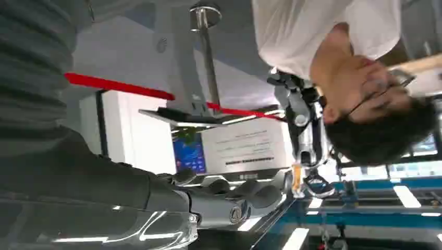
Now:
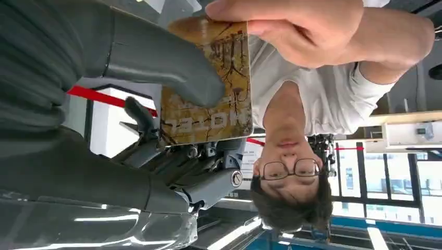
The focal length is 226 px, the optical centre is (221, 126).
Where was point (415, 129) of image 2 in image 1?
[438, 74]
